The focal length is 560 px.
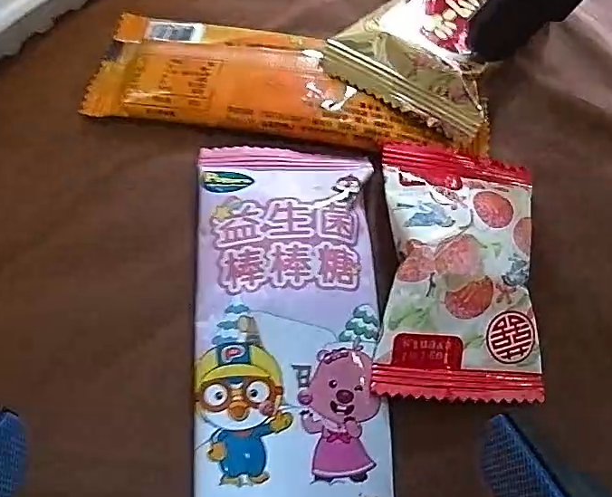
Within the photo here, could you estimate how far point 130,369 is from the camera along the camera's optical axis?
5.24 inches

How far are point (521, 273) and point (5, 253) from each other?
143mm

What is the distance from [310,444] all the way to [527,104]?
0.131 metres

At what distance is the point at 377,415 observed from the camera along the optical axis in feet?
0.439

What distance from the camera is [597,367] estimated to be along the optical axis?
143 mm

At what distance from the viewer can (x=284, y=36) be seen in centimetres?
17.7

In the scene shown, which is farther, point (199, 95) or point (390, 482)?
point (199, 95)

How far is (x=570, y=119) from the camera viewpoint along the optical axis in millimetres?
177

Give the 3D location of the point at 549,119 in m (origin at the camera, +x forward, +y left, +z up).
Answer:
(0.176, -0.084, 0.044)

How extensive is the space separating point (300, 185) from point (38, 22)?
0.114 m

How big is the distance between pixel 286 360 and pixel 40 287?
7.0 cm

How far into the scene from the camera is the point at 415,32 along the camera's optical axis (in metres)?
0.163

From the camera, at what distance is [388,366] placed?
5.35 inches

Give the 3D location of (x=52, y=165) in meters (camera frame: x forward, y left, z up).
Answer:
(0.155, 0.076, 0.026)

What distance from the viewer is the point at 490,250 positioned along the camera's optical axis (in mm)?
144

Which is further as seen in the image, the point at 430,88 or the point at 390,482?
the point at 430,88

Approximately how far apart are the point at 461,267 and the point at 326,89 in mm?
69

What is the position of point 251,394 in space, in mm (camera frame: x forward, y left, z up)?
(133, 13, -35)

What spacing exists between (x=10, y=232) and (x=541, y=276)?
0.507ft

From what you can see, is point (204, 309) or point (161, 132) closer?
point (204, 309)

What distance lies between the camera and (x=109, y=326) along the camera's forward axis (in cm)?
13.7
